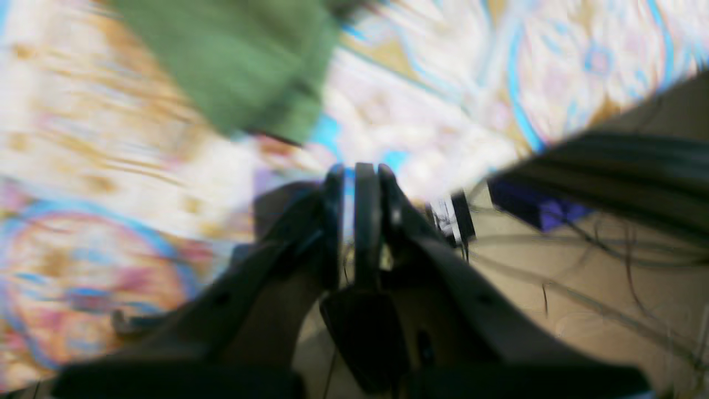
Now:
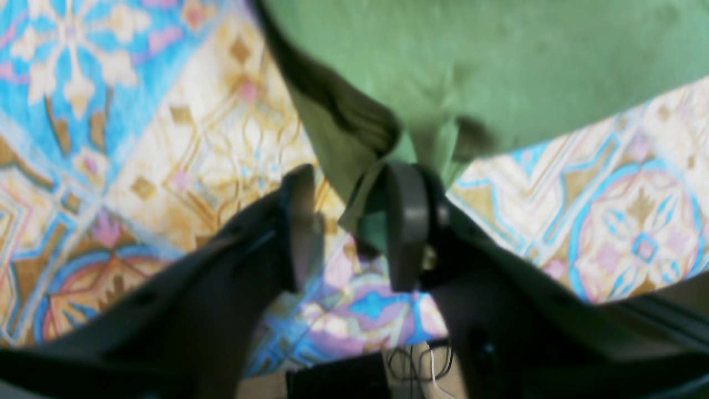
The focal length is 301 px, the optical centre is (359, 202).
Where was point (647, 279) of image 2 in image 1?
[607, 98]
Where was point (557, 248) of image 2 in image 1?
[494, 88]
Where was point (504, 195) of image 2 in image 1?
[415, 37]
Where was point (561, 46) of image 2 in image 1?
out of view
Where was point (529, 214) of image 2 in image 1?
[451, 54]
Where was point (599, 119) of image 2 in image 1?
out of view
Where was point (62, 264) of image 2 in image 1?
out of view
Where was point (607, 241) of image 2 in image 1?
[551, 63]
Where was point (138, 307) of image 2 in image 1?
on the gripper
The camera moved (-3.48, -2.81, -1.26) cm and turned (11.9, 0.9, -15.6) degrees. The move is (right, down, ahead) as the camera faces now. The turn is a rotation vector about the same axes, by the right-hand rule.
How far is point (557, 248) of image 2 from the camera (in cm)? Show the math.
In image 1: (494, 88)
Lens distortion: small
Corrected for the turn = (494, 88) rotated by (-11.9, -0.9, 15.6) degrees = (499, 192)
Parallax in x = 499 − 557 = -58 px
Pixels from centre = 499 − 359 = 140 px
Depth = (focal length × move right − pixels from centre × move ahead) / parallax = (301 × (-3.48) − 140 × (-1.26)) / (-58) = (-1047.48 − (-176.4)) / (-58) = -871.08 / (-58) = 15.0 cm
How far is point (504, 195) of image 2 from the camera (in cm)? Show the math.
In image 1: (415, 37)
Lens distortion: small
Corrected for the turn = (415, 37) rotated by (-11.9, -0.9, 15.6) degrees = (437, 129)
Parallax in x = 437 − 504 = -67 px
Pixels from centre = 437 − 359 = 78 px
Depth = (focal length × move right − pixels from centre × move ahead) / parallax = (301 × (-3.48) − 78 × (-1.26)) / (-67) = (-1047.48 − (-98.28)) / (-67) = -949.2 / (-67) = 14.2 cm
